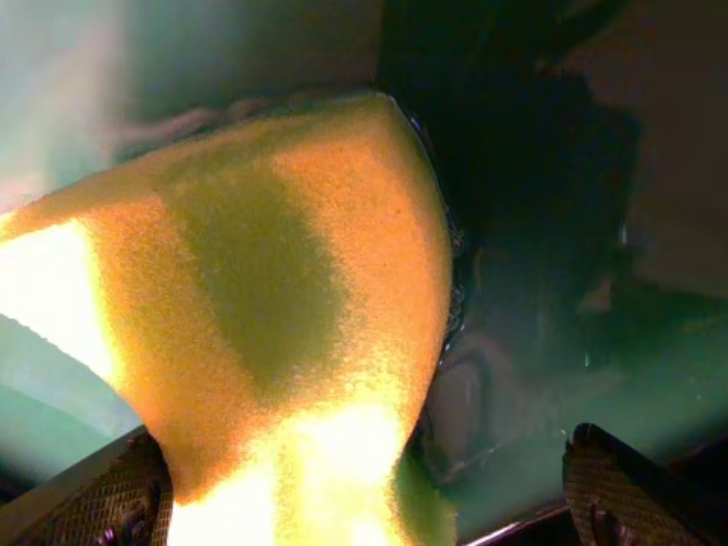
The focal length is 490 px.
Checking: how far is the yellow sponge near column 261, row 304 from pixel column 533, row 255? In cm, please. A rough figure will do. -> approximately 5 cm
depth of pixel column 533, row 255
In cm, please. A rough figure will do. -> approximately 10 cm
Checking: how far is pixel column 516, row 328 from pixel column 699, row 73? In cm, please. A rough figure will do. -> approximately 6 cm
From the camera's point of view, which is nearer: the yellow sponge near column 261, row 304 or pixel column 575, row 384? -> the yellow sponge near column 261, row 304
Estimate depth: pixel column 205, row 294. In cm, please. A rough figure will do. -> approximately 8 cm
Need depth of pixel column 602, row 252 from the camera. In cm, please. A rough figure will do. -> approximately 9 cm
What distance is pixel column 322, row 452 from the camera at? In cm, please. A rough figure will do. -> approximately 9 cm
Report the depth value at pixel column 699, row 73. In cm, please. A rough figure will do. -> approximately 8 cm
